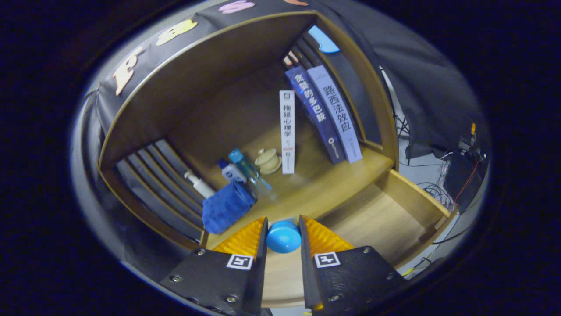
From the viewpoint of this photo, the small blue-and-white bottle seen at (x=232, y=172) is 46.1 centimeters away.
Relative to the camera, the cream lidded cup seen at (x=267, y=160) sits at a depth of 42.5 centimeters.
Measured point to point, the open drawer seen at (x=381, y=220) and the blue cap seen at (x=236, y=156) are 44.4 centimeters apart.
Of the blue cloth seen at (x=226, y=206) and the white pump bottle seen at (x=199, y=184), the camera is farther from the white pump bottle.
